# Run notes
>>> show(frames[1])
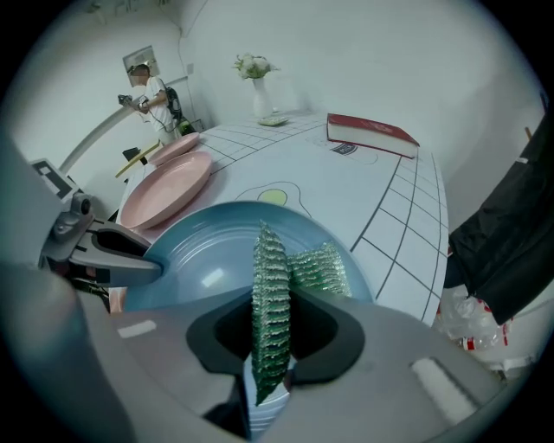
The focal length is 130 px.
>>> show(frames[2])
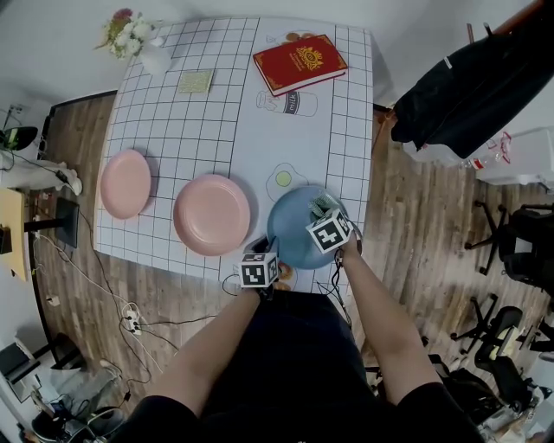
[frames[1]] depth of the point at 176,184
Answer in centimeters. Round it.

The point at 176,184 lies at roughly 26 cm from the camera.

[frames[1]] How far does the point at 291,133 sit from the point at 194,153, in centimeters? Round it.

Measured in 3D, the distance from the point at 194,153 to the point at 291,133 is 29 cm.

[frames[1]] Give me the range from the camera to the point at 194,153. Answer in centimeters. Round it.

Relative to the camera, the point at 194,153 sits at a depth of 29 cm.

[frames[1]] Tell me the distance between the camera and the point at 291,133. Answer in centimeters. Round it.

The point at 291,133 sits 37 cm from the camera.

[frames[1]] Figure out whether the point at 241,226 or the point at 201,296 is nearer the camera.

In the depth comparison of the point at 201,296 and the point at 241,226, the closer one is the point at 201,296.

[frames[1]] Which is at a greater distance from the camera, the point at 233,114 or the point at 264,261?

Given the point at 233,114 and the point at 264,261, the farther one from the lens is the point at 233,114.

